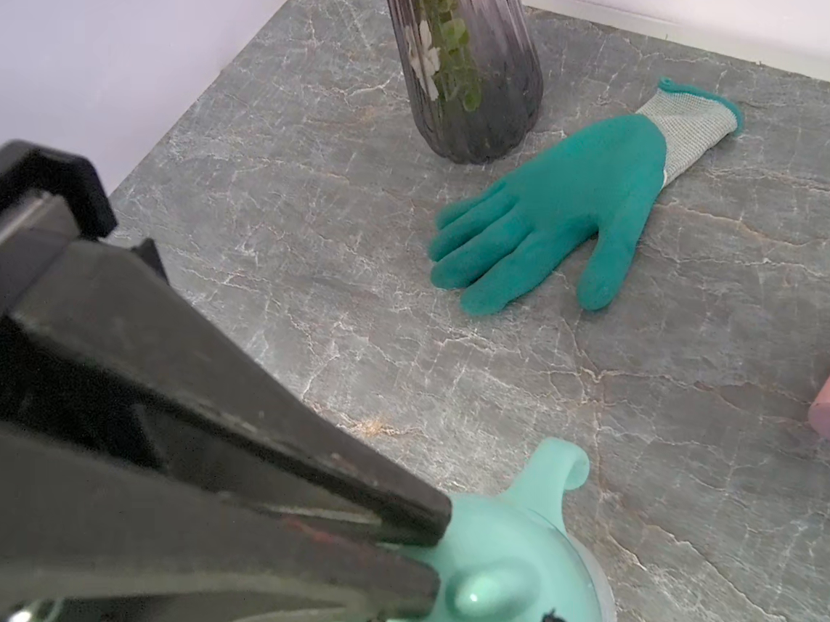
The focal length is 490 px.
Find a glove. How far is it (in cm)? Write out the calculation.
Pixel: (584, 191)
Endpoints: (462, 293), (706, 150)
Size in the image = √((706 - 462)² + (293 - 150)²) = 283 px
Actual size ≈ 18.6 cm
Distance from the camera = focal length · actual size / size in the image = 490 · 18.6 / 283 = 32.2 cm
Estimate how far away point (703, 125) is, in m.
0.33
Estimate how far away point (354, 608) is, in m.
0.09
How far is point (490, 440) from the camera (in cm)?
30.5
